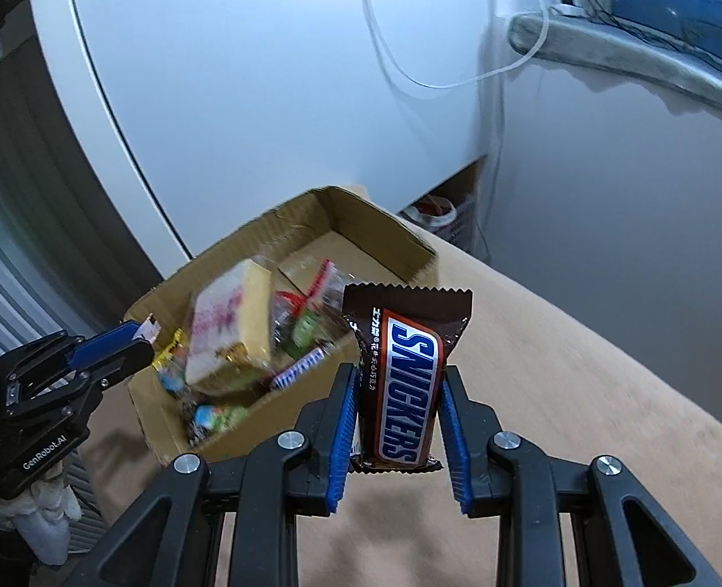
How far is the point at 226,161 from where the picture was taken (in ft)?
1.142

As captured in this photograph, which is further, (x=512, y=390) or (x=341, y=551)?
(x=512, y=390)

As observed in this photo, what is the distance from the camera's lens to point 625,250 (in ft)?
1.765

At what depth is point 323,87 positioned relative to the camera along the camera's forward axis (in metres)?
0.371

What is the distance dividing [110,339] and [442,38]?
581mm

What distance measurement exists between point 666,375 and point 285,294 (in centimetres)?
87.6

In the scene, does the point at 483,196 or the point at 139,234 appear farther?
the point at 483,196

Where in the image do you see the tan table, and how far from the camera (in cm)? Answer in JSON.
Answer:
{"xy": [587, 409], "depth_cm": 21.1}

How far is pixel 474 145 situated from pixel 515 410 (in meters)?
0.598

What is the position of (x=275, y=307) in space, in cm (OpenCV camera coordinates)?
(-7.5, 1.2, 29.3)

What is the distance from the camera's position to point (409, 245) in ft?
0.921

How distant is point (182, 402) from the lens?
0.891 ft

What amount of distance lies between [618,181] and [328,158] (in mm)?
513

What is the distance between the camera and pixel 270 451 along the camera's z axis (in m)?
0.074

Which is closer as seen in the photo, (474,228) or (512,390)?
(512,390)

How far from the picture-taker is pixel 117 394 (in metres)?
0.296

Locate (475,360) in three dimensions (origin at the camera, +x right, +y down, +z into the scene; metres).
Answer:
(0.090, 0.054, 0.260)

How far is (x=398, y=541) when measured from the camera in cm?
18.5
